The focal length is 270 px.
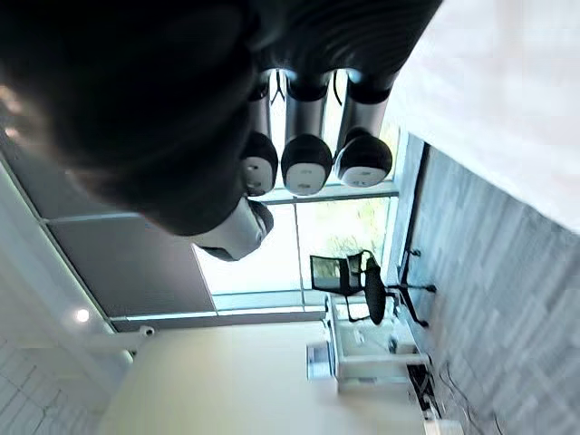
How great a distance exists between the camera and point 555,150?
0.238 metres

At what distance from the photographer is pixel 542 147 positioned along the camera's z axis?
0.253m

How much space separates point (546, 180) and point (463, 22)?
22.8cm

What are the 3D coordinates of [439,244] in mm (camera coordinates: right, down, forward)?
(1133, 116, 1971)

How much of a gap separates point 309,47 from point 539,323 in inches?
63.92

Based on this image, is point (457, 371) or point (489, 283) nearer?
point (489, 283)

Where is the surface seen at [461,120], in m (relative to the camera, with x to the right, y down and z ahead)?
(0.245, -0.148, 0.374)

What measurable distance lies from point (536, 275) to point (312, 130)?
59.49 inches

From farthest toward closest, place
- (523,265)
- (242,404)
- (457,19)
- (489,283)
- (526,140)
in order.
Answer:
(242,404), (489,283), (523,265), (457,19), (526,140)

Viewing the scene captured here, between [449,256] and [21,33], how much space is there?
217.6 cm

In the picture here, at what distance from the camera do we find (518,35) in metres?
0.258

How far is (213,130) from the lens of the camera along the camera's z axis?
0.066 meters

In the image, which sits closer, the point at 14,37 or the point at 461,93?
the point at 14,37

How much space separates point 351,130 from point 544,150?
23.8 cm

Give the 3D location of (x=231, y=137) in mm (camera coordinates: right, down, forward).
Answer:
(-14, -24, 73)

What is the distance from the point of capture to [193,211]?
82 mm

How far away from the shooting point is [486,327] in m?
1.552

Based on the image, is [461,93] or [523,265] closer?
[461,93]

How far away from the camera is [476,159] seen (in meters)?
0.354

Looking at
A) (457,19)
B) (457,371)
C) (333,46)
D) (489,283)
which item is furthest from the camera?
(457,371)

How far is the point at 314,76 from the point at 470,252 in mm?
1885

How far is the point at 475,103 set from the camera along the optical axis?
34.1 centimetres

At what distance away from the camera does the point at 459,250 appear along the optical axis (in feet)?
5.740
